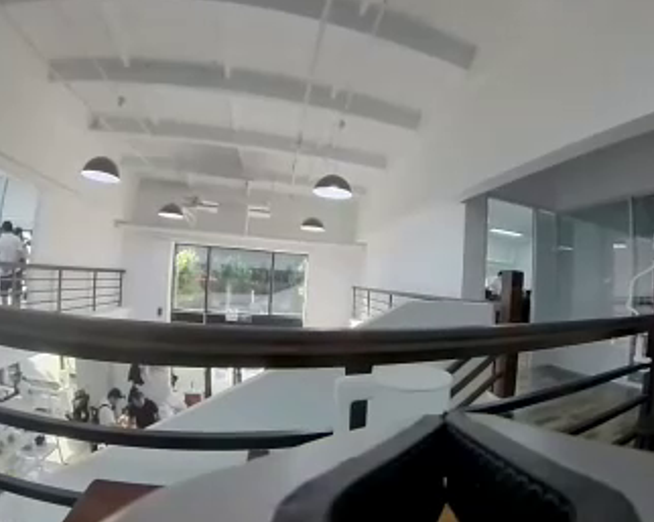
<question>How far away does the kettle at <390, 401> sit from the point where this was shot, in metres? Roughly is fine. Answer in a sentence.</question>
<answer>In camera coordinates, the kettle at <390, 401> has a depth of 0.43 m.</answer>
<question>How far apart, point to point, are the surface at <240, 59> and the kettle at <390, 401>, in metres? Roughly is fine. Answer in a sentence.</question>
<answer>In the real scene, the surface at <240, 59> and the kettle at <390, 401> are separated by 4.52 m, point to point.</answer>
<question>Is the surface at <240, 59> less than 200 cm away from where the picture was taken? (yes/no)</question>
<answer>No.</answer>
